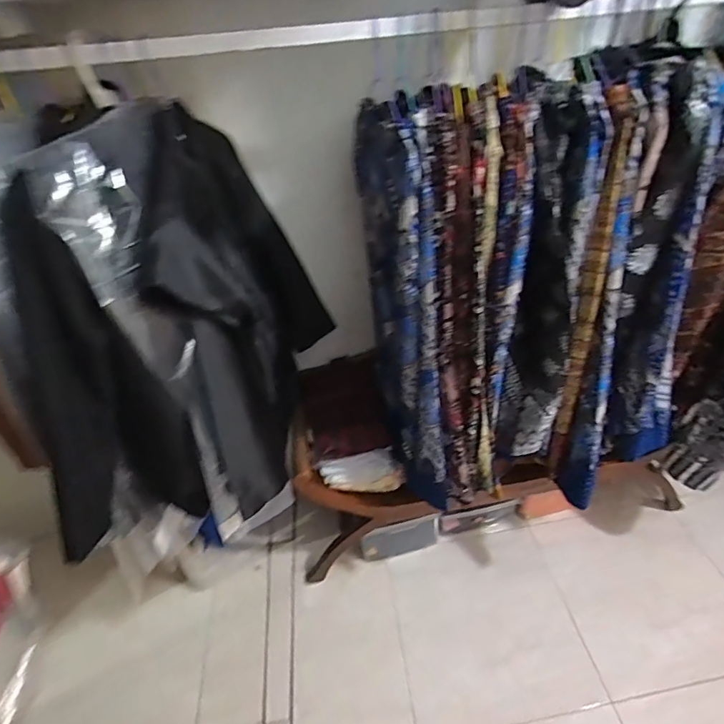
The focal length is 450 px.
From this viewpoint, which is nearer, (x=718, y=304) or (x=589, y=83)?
(x=589, y=83)

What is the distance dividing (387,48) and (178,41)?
34.1 centimetres

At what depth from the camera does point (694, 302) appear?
36.66 inches

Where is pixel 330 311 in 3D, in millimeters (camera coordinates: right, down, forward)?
(-90, -153, 1331)

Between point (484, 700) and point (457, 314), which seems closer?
point (457, 314)

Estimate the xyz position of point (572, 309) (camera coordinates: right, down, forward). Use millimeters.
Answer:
(423, -108, 880)

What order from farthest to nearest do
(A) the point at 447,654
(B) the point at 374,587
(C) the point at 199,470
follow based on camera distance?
(B) the point at 374,587 → (A) the point at 447,654 → (C) the point at 199,470

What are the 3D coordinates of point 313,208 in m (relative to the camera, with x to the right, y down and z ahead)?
(-0.122, -0.395, 1.132)

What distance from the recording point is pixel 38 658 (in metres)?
1.233

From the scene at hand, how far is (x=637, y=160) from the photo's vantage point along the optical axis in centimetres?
71.0

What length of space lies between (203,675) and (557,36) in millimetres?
1731

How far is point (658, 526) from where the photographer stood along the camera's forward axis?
1413 mm

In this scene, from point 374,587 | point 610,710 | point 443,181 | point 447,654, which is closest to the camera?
point 443,181

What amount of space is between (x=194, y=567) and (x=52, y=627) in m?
0.365

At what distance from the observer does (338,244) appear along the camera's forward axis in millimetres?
1197

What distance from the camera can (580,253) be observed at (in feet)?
2.658

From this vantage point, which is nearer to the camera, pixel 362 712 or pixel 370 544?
pixel 362 712

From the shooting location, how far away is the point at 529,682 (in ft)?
4.054

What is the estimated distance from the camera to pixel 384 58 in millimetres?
750

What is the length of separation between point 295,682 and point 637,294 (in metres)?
1.285

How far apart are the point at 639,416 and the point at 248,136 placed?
3.570ft

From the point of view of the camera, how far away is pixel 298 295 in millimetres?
1291

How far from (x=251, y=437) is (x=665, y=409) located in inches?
36.42
